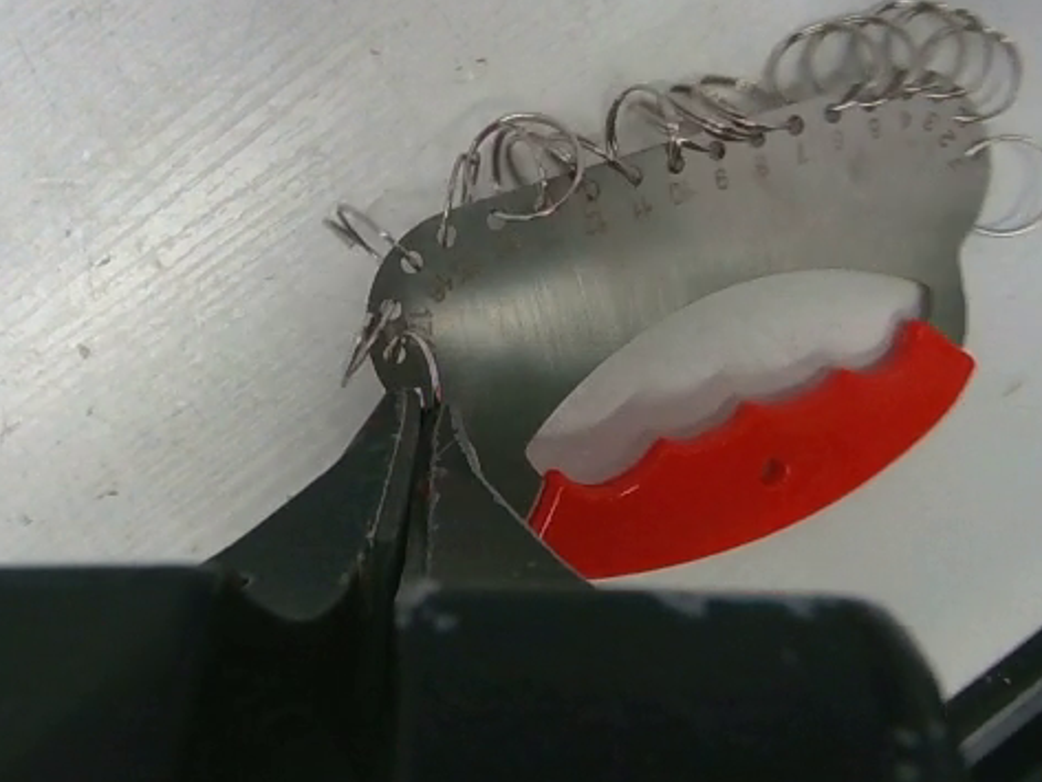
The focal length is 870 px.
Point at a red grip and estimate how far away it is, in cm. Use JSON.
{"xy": [710, 494], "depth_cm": 19.7}
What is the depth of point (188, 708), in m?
0.035
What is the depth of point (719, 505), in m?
0.198
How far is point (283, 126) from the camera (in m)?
0.187
